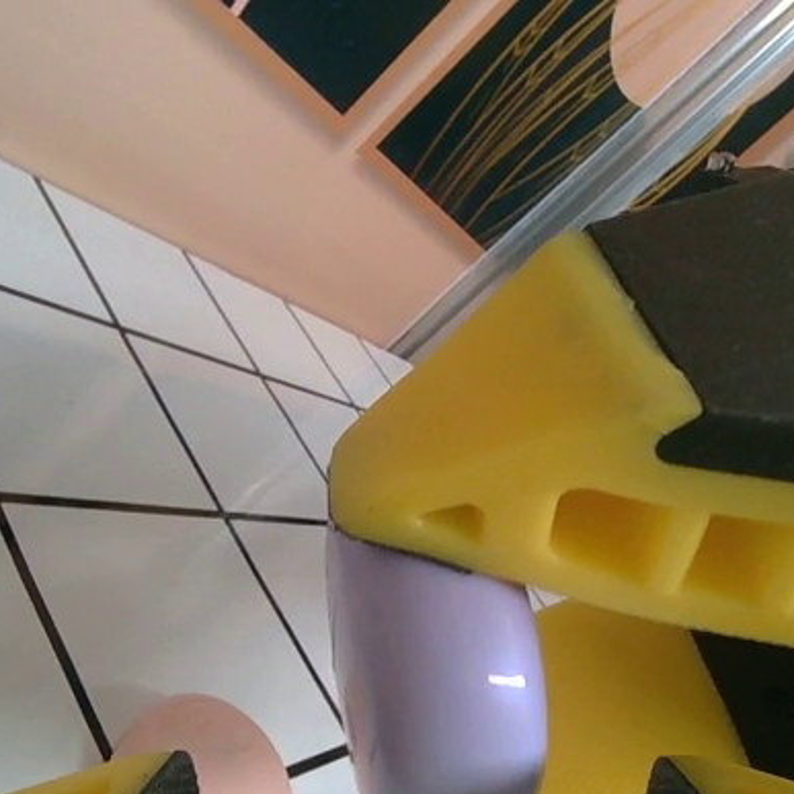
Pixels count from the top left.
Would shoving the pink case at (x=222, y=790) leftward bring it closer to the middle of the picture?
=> no
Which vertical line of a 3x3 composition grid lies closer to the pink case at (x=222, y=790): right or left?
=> left
